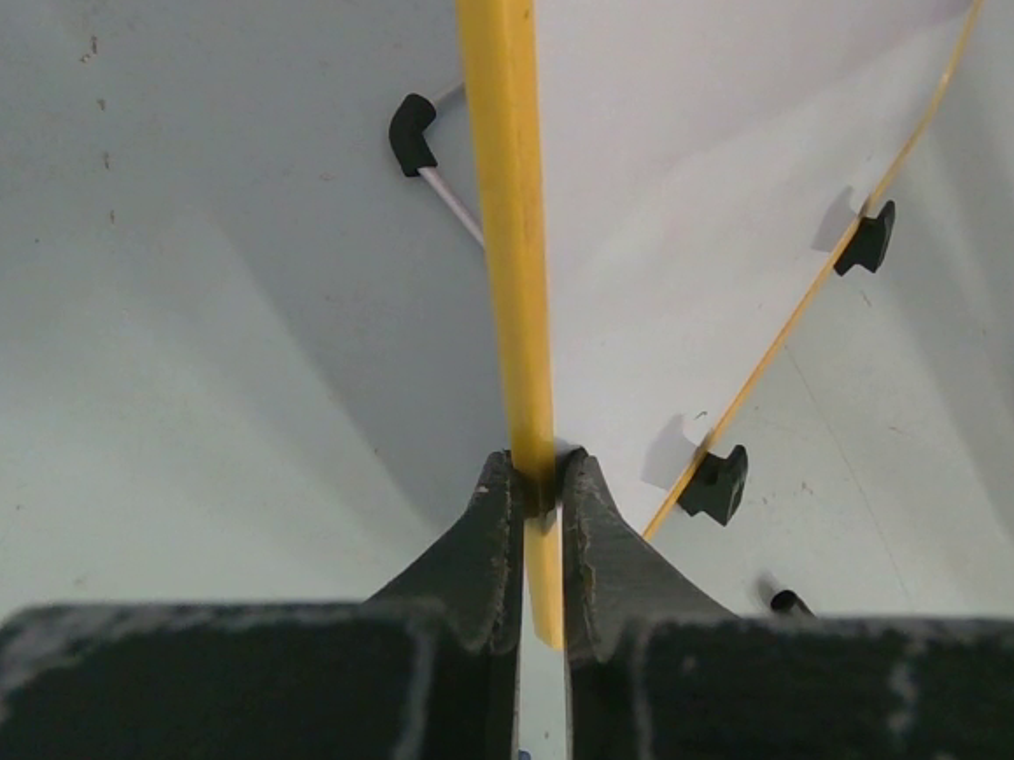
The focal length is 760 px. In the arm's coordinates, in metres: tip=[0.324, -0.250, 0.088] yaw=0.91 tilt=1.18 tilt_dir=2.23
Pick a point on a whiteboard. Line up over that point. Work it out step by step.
Whiteboard: at (741, 76)
Going straight down, the gripper lands at: (397, 504)
Gap right in the picture ≈ 0.011 m
Gap up in the picture ≈ 0.067 m
Picture right, in the arm's axes = (cos(yaw), sin(yaw)) = (cos(0.91), sin(0.91)) = (0.614, 0.790)
Picture up, in the arm's axes = (-sin(yaw), cos(yaw)) = (-0.790, 0.614)
Move = gap right × picture right + gap up × picture up = 0.011 × (0.614, 0.790) + 0.067 × (-0.790, 0.614) = (-0.046, 0.050) m
New position = tip + move = (0.324, -0.250) + (-0.046, 0.050) = (0.278, -0.200) m
Length of the move = √((-0.046)² + 0.050²) = 0.068 m
Lined up to begin with (within 0.02 m)? 0.068 ≥ 0.02, so no
